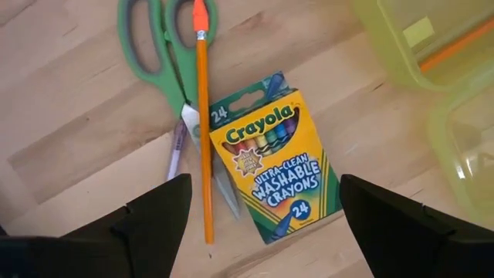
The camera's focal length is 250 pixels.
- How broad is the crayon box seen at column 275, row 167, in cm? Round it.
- My estimate is 7 cm.
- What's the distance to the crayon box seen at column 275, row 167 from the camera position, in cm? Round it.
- The camera is 19 cm from the crayon box seen at column 275, row 167.
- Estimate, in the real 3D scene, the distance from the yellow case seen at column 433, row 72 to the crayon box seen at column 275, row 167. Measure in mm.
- It comes to 156 mm.
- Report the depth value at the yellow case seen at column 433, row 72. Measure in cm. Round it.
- I'd say 20 cm.
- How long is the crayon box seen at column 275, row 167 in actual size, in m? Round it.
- It comes to about 0.12 m.
